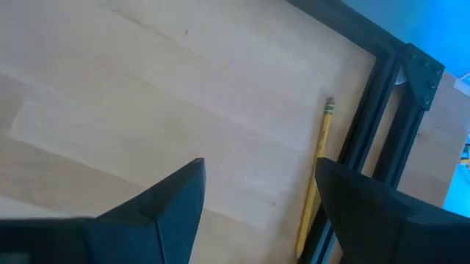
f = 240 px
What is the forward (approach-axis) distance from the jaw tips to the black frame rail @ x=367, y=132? ~16.0 cm
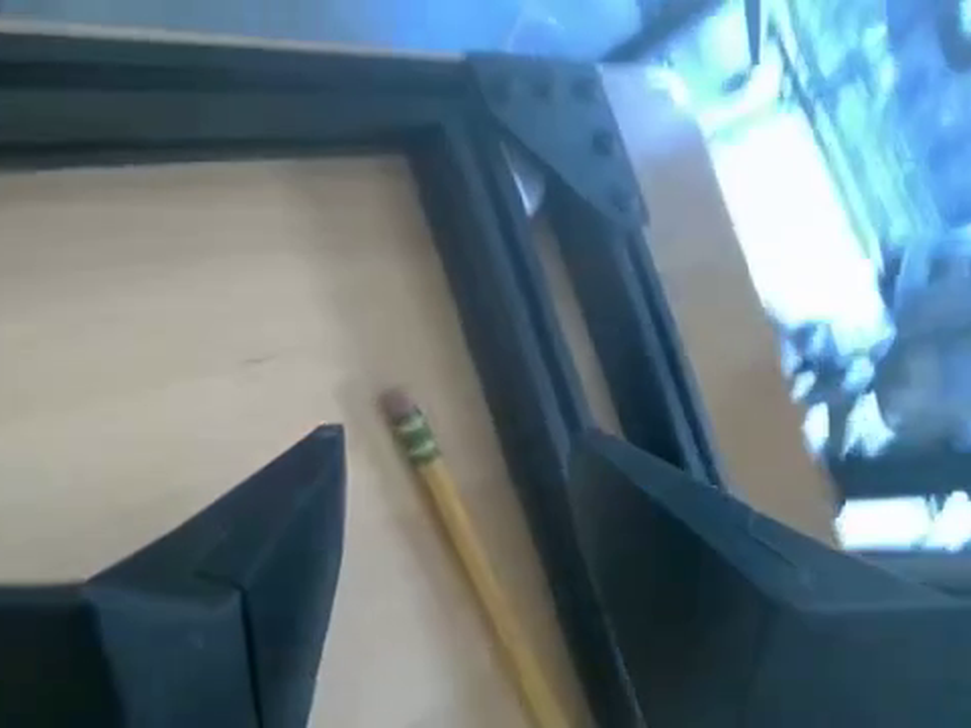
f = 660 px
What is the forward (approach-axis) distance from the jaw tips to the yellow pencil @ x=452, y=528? ~5.0 cm
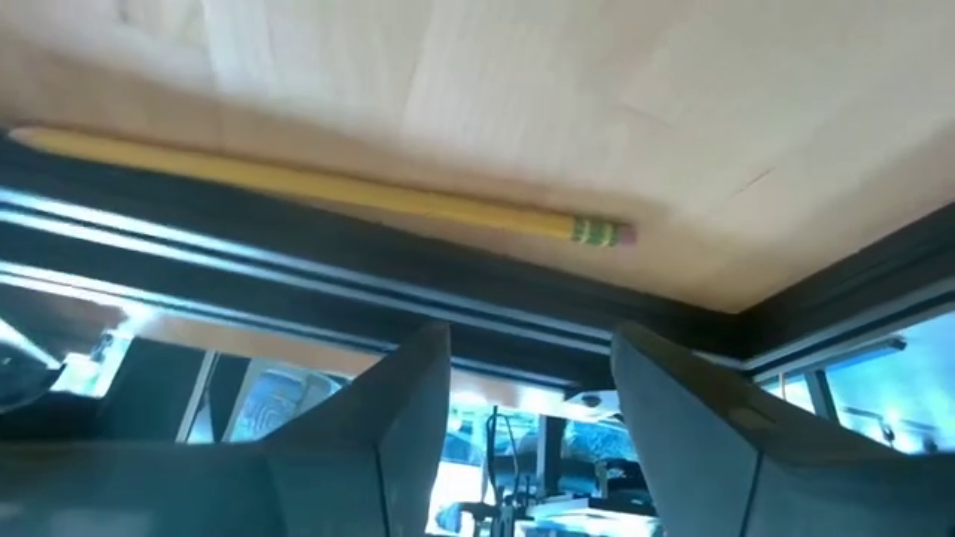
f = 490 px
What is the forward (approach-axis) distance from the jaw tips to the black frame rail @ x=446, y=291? ~5.4 cm
